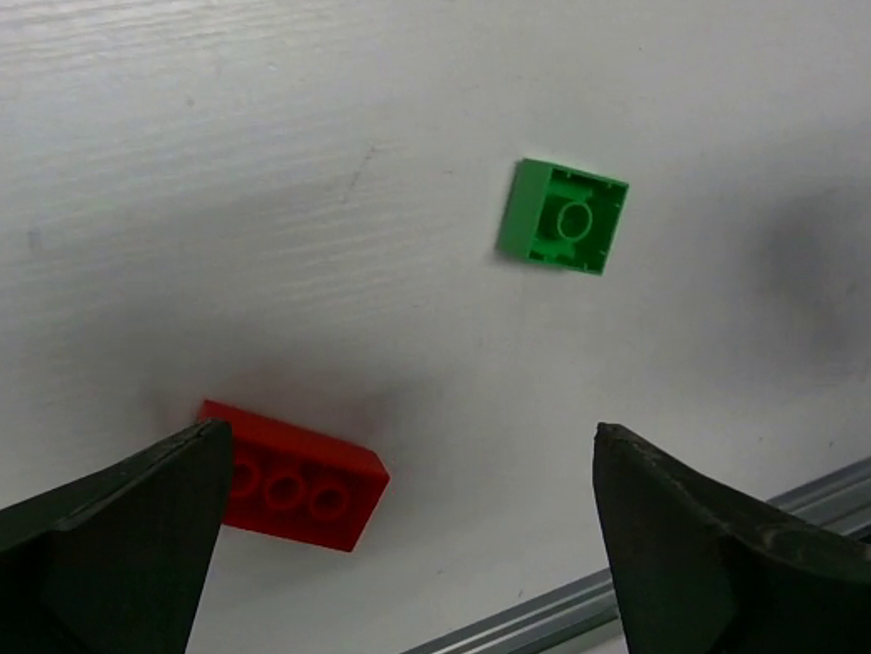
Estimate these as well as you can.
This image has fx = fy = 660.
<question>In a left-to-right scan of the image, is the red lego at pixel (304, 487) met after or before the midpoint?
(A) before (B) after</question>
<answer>A</answer>
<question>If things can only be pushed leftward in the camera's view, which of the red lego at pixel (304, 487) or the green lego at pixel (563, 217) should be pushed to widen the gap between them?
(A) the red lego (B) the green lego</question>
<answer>A</answer>
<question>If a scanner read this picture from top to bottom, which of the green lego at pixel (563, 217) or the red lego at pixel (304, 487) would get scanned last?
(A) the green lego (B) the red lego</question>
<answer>B</answer>
